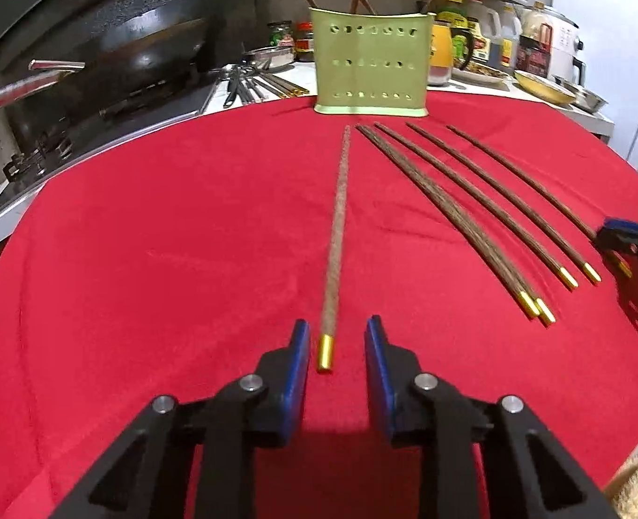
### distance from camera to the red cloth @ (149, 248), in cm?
Around 18.1 centimetres.

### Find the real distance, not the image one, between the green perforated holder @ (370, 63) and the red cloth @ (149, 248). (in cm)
It comes to 28.8 centimetres.

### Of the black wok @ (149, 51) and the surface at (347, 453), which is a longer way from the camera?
I'd go with the black wok @ (149, 51).

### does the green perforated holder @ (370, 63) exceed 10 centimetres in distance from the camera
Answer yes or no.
yes

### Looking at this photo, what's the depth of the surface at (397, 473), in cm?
I'd estimate 8.7 centimetres.

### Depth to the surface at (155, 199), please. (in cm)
About 22.1 centimetres.

